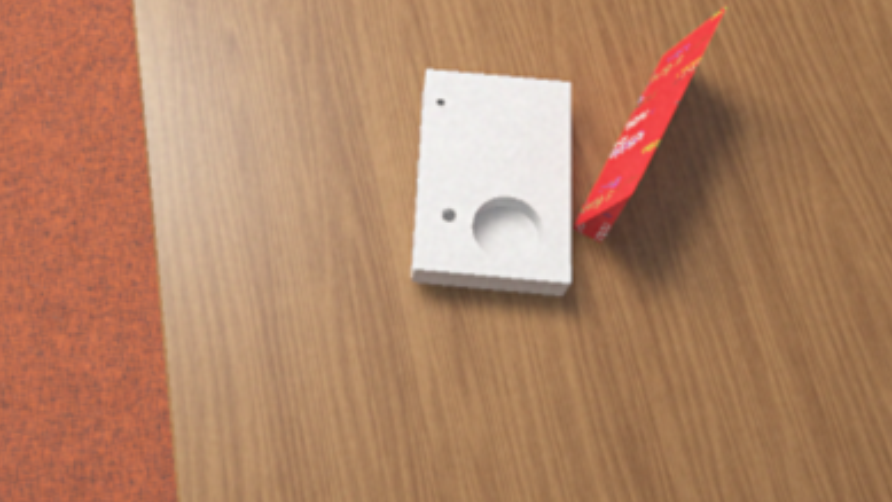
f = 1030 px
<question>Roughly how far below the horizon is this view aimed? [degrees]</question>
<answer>66</answer>
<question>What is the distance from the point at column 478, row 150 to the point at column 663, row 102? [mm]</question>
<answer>112</answer>
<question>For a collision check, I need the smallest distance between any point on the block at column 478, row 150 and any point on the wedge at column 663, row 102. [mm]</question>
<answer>6</answer>
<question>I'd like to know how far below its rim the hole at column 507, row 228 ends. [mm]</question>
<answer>14</answer>
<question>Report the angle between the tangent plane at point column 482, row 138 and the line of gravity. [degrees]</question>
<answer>90</answer>
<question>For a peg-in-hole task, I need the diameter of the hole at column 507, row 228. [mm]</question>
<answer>42</answer>
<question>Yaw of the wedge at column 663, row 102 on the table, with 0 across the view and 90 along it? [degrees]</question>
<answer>63</answer>
